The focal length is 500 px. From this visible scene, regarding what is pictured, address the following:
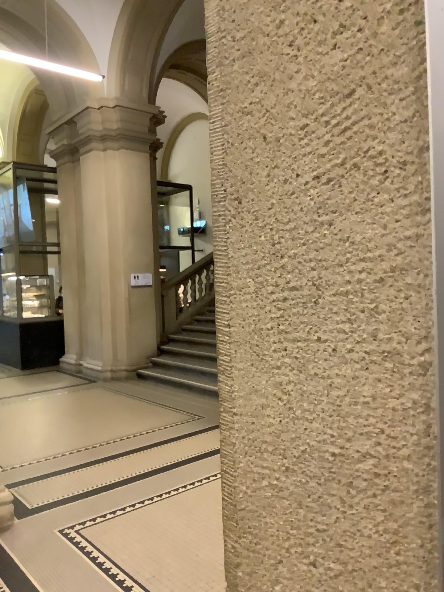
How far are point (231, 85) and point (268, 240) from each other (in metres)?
0.14

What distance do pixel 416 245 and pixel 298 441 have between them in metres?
0.17

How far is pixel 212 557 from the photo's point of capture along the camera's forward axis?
2.94m

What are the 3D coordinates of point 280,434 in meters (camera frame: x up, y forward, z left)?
(-0.11, 0.39, -0.05)

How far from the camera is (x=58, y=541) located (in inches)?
124

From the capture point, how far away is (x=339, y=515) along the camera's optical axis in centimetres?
35

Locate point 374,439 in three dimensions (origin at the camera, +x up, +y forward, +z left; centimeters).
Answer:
(-10, 32, -10)

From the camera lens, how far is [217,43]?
43cm

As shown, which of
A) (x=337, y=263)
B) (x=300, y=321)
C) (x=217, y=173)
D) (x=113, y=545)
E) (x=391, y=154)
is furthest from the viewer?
(x=113, y=545)

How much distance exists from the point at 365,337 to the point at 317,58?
0.20m

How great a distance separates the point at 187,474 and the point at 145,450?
0.71 meters

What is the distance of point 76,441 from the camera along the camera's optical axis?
16.3 feet

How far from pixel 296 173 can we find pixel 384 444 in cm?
20

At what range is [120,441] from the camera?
4965 millimetres

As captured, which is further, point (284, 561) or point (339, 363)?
point (284, 561)

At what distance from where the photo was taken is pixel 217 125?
44 cm

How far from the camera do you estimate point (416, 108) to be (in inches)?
11.5

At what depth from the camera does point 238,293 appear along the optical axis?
1.37 ft

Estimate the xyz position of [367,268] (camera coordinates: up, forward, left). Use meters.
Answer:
(0.01, 0.32, -0.09)

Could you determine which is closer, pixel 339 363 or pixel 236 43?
pixel 339 363

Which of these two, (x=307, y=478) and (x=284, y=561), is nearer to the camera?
(x=307, y=478)

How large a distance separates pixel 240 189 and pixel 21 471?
4.52 m

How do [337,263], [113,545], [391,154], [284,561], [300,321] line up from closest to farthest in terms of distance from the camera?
[391,154] → [337,263] → [300,321] → [284,561] → [113,545]
